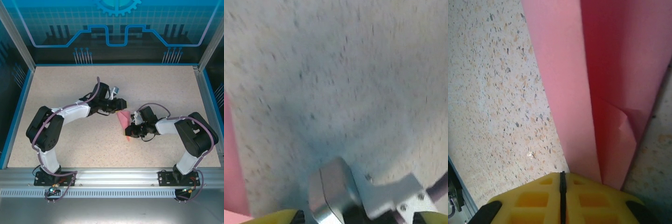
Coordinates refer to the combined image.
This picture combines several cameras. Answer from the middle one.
Operator: is the spot at pixel (368,109) nearer to camera compared to the spot at pixel (264,123)
Answer yes or no.
Robot: no
Operator: Pick the farther one: the spot at pixel (288,67) or the spot at pixel (375,31). Tell me briefly.
Robot: Probably the spot at pixel (375,31).
Operator: Depth reading at the spot at pixel (378,31)? No need to be exact. Tell me briefly.
Robot: Estimated at 12 inches.
Operator: Tell me the distance between the spot at pixel (272,36) and the spot at pixel (375,31). No need to be exact. Tell me briefly.
Robot: Approximately 5 inches.
Operator: Estimate, in the real 3D scene, the distance from the spot at pixel (358,163) to the spot at pixel (378,31). No need to be exact. Tell me briefly.
Robot: Roughly 5 inches in a straight line.
Operator: Find the depth of the spot at pixel (272,36). No need to be exact. Answer in a sentence.
Robot: It's about 8 inches away.
Operator: Based on this photo, what's the distance between the spot at pixel (288,67) and the spot at pixel (368,109)? No need to be exact. Tell me briefly.
Robot: Just about 4 inches.
